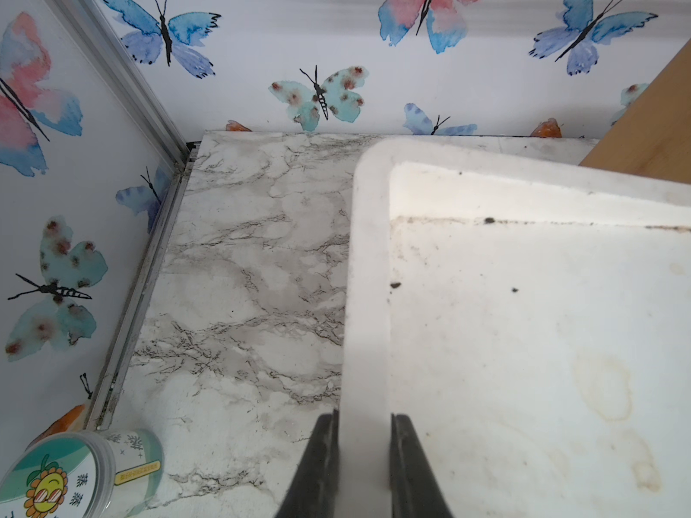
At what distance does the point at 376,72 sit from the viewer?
0.422 m

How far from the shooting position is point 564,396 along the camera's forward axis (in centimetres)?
10.8

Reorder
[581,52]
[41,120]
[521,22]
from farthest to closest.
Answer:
1. [581,52]
2. [521,22]
3. [41,120]

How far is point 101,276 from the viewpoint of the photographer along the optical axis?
1.339 ft

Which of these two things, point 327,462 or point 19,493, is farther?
point 19,493

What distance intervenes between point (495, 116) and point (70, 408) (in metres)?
0.718

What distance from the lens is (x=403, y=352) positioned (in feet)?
0.363

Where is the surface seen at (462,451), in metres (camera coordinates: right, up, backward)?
(0.041, -0.063, -0.099)

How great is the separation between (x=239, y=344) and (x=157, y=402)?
103mm

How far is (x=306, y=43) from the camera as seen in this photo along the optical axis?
39.3 centimetres

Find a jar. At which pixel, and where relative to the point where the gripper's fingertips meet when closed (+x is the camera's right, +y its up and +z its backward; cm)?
[75, 475], offset (-22.1, -11.2, -14.5)

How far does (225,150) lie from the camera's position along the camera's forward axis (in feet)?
1.621

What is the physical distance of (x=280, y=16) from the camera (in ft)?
1.203

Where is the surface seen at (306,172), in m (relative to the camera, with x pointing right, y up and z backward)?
(-0.060, 0.129, -0.469)

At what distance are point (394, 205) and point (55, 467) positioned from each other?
334 mm

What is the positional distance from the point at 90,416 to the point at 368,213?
47.9 centimetres

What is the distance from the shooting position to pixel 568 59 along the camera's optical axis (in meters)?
0.401

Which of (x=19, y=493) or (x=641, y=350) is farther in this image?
(x=19, y=493)
